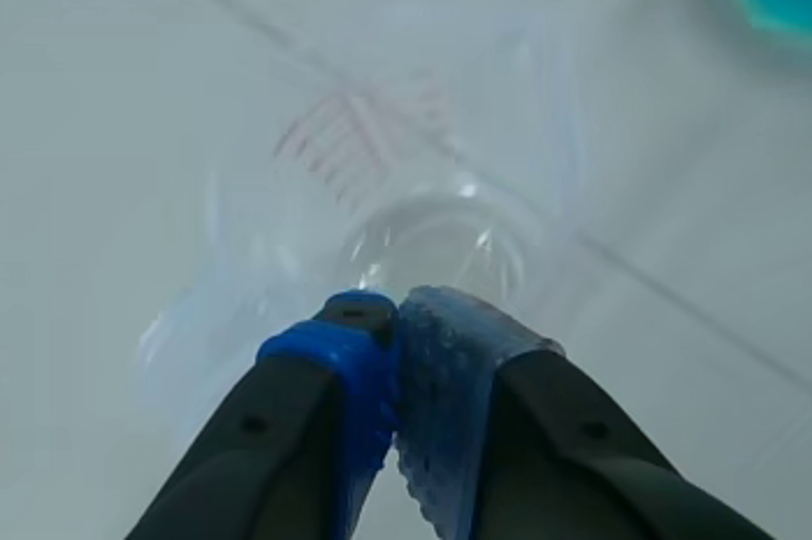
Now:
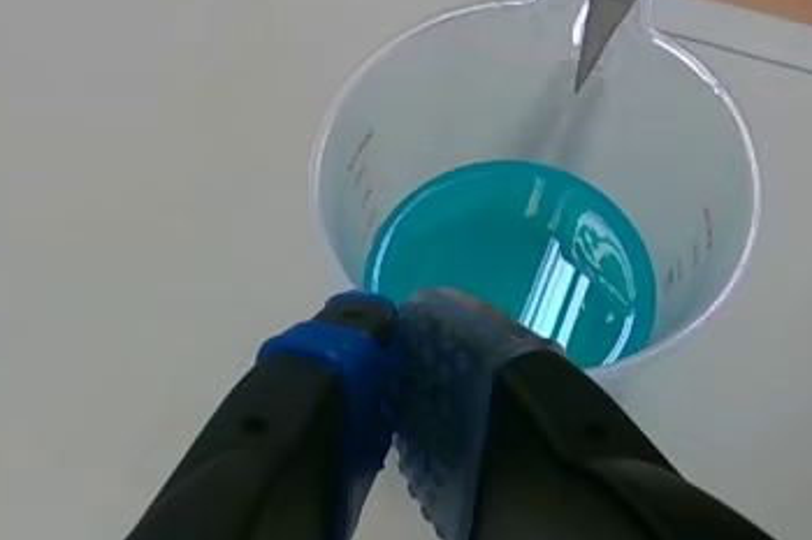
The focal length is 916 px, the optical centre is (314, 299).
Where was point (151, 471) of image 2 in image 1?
[495, 22]
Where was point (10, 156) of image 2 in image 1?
out of view
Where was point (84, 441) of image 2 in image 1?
out of view
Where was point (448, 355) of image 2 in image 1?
on the gripper
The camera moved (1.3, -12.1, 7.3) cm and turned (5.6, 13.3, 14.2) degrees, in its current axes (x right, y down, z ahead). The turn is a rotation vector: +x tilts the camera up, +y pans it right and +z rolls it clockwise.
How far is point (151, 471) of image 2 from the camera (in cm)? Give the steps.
In image 1: (495, 22)
Lens distortion: small
With the camera's turn undone = (495, 22) rotated by (-5.6, -13.3, -14.2) degrees = (220, 110)
Parallax in y = 110 - 471 = -361 px
Pixels from centre = 110 - 299 = -189 px
Depth = (focal length * move down - pixels from centre * move ahead) / parallax = (916 * (-12.1) - (-189) * 7.3) / (-361) = (-11083.6 - (-1379.7)) / (-361) = -9703.9 / (-361) = 26.9 cm
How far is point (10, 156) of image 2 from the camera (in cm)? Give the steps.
In image 1: out of view, so can't triangulate
Depth by eye ~ 31.6 cm
